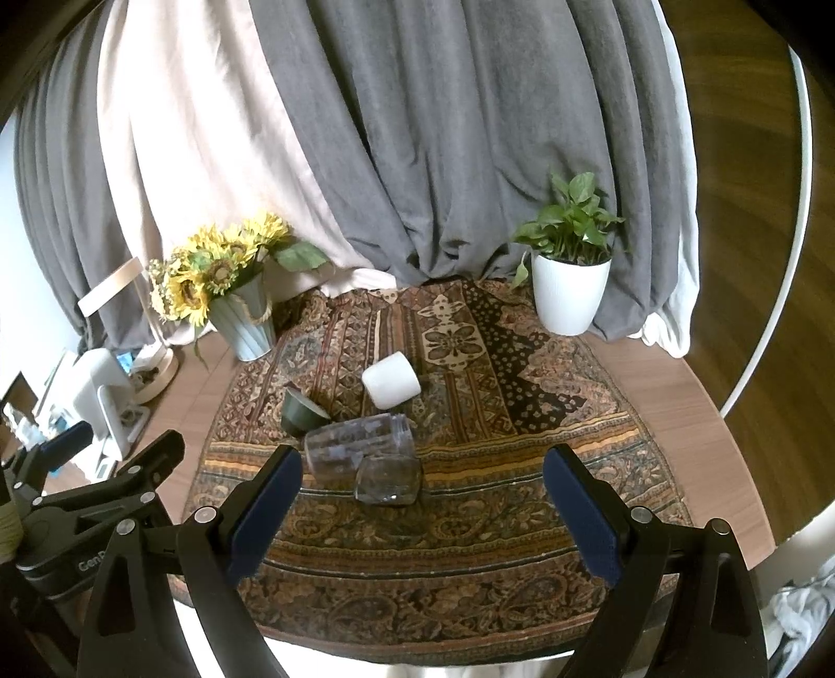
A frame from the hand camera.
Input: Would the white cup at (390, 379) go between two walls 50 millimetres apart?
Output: no
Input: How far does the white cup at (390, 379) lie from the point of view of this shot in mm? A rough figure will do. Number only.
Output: 428
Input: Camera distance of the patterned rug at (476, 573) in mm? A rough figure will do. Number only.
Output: 267
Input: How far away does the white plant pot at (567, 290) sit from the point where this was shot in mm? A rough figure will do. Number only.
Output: 467
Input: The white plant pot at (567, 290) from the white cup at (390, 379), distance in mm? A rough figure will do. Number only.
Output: 307
